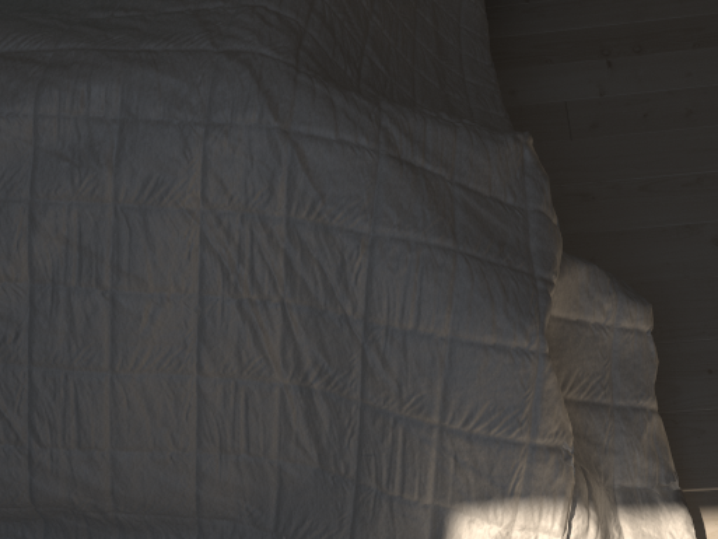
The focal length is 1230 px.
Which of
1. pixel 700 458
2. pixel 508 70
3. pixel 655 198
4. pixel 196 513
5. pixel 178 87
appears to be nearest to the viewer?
pixel 178 87

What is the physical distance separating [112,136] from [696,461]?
70cm

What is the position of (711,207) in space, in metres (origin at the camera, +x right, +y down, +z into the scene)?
(0.47, -0.08, 1.65)

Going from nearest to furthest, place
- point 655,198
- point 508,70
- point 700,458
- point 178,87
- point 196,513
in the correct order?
point 178,87 → point 196,513 → point 700,458 → point 655,198 → point 508,70

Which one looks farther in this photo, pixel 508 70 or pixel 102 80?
pixel 508 70

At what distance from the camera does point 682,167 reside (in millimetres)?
1730

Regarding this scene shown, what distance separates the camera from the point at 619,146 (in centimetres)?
179

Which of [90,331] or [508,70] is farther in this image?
[508,70]

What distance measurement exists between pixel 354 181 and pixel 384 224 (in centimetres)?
5

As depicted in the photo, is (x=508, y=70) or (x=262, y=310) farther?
(x=508, y=70)

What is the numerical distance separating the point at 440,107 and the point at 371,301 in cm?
36

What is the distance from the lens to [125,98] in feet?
3.68

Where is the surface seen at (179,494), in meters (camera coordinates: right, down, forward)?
(-0.17, 0.22, 1.21)

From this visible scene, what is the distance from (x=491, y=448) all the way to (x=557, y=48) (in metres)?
1.11

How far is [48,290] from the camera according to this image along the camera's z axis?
1154 mm

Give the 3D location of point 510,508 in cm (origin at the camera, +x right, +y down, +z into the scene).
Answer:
(13, 21, 109)

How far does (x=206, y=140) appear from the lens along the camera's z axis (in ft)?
3.63

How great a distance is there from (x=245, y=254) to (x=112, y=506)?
0.98ft

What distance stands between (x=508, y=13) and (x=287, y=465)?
1.21 metres

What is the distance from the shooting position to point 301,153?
3.60 feet

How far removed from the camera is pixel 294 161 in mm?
1097

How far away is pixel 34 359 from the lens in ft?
3.83

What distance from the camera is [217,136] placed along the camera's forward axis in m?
1.11
